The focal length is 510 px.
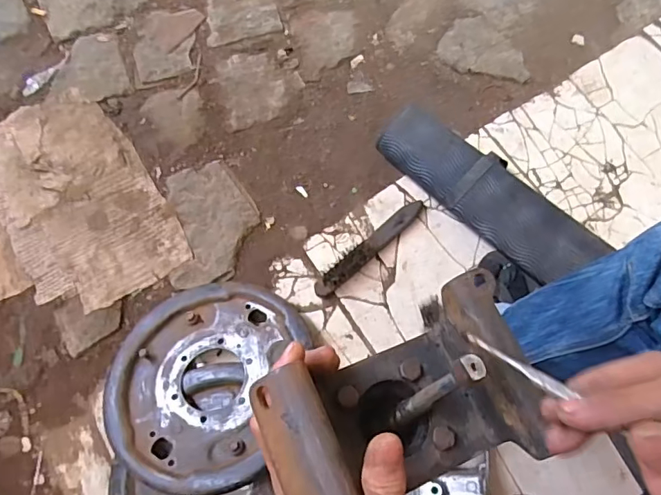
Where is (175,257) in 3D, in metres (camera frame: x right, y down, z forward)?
(-0.251, 0.016, 0.855)

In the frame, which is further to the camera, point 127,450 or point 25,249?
point 25,249

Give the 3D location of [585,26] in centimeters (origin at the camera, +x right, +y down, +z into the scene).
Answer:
(50.9, -44.1, 98.1)

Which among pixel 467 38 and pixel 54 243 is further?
pixel 467 38

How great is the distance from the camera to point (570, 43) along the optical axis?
0.975 meters

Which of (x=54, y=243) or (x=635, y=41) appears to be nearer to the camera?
(x=54, y=243)

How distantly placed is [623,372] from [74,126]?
3.243 feet

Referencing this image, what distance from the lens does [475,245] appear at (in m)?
0.853

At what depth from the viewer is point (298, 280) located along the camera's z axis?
0.862 meters

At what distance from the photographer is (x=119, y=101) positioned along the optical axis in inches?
38.46

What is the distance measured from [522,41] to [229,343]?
785 mm

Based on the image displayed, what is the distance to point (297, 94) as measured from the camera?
3.210 feet

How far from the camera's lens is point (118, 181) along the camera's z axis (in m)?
0.918

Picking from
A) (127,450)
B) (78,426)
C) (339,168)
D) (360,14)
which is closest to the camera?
(127,450)

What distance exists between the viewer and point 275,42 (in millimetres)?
1012

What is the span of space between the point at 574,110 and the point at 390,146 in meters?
0.376

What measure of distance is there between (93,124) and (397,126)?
550mm

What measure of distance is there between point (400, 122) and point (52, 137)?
0.617 m

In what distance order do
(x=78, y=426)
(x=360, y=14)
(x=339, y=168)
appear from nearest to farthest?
1. (x=78, y=426)
2. (x=339, y=168)
3. (x=360, y=14)

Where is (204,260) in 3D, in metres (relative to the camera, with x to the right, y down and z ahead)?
(-0.204, 0.022, 0.851)

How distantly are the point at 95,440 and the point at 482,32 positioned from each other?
38.54 inches

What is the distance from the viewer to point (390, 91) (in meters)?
0.966

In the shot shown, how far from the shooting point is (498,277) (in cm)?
79.0
